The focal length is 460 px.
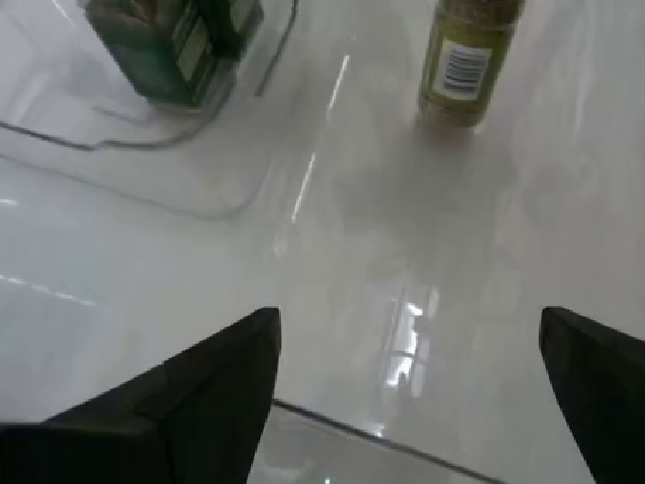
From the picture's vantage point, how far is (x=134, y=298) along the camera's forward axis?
279 millimetres

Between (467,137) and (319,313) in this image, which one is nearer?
(319,313)

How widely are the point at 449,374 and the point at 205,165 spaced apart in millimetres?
199

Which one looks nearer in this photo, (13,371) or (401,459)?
(401,459)

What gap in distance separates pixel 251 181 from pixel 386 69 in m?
0.124

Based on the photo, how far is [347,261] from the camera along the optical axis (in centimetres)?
27.9

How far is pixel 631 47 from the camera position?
0.318 meters

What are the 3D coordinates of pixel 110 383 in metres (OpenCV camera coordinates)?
(-0.116, 0.078, 0.265)

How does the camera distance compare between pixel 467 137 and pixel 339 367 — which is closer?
pixel 339 367

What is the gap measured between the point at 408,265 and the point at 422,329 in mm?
39

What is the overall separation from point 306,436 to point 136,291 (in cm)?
13.0

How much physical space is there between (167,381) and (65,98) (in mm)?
314

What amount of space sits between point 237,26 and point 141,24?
6.8 centimetres

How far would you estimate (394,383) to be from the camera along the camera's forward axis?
10.07 inches

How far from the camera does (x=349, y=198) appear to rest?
291mm

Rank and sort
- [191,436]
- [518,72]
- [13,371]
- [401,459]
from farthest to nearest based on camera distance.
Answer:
[518,72], [13,371], [401,459], [191,436]

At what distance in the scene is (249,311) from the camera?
0.273 meters

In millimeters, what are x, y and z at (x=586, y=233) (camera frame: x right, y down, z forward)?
(169, -5, 276)

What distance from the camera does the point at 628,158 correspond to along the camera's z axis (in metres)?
0.290

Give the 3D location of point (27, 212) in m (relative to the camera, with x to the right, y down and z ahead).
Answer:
(-0.179, -0.018, 0.298)

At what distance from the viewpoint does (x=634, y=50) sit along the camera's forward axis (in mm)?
317

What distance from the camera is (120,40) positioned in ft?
0.813

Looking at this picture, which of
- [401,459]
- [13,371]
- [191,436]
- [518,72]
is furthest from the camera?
[518,72]
